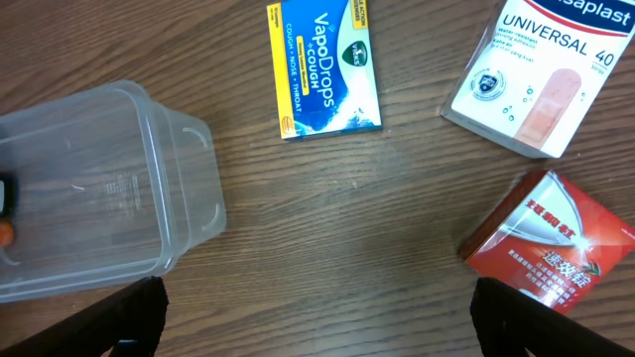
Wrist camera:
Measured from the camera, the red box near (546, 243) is 21.7 centimeters away.
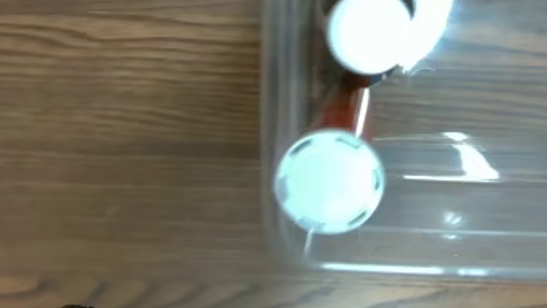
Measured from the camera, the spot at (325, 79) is 29.4 centimeters away.
